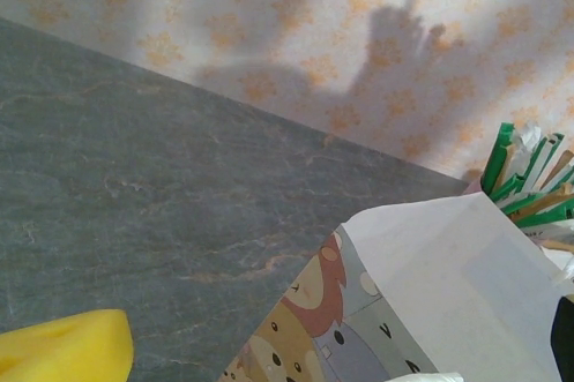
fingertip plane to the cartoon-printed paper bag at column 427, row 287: 7.1 centimeters.
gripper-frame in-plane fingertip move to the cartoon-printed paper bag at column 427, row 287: Right: 3.5 centimeters, down: 5.6 centimeters.
